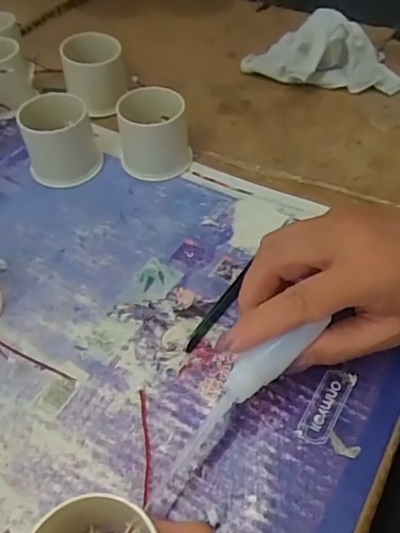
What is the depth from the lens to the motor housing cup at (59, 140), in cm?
39.5
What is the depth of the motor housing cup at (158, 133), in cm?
40.3
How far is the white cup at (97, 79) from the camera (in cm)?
44.6
